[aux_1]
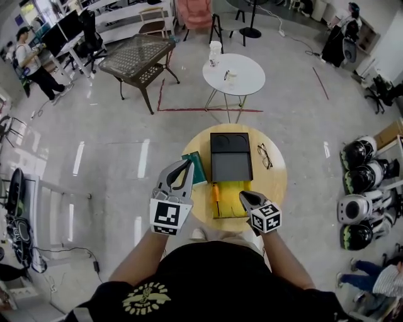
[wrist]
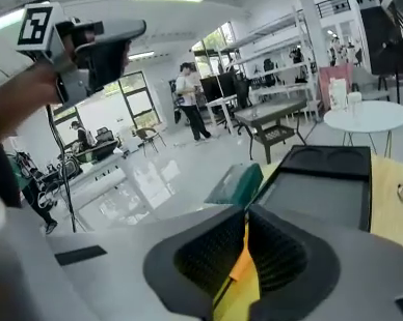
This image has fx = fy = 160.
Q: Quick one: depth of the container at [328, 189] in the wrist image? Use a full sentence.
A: The camera sees the container at [328, 189] in the wrist image at a depth of 236 mm.
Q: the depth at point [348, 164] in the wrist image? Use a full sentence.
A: Point [348, 164] in the wrist image appears at a camera distance of 234 mm.
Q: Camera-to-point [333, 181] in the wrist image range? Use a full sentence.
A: By my estimate, point [333, 181] in the wrist image is 241 mm from the camera.
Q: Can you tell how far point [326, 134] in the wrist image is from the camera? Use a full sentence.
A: The estimated depth of point [326, 134] in the wrist image from the camera is 1693 mm.
